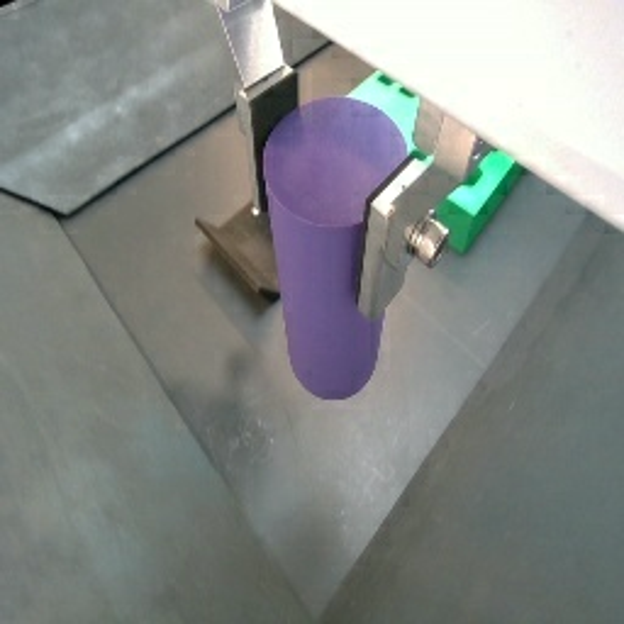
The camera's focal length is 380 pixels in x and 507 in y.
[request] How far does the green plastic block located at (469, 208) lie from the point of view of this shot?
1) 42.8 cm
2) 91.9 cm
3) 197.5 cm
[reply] 1
